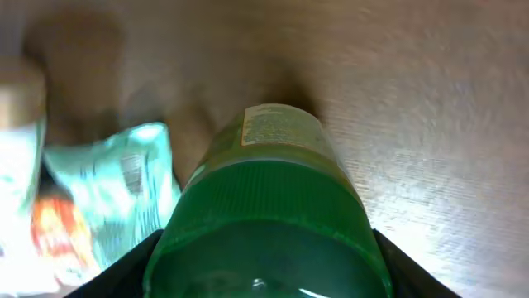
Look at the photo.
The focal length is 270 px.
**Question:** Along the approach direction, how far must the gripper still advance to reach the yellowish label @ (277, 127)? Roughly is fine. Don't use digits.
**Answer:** two centimetres

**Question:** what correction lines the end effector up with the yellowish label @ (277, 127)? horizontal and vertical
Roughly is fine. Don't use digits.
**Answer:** one centimetre to the right; four centimetres up

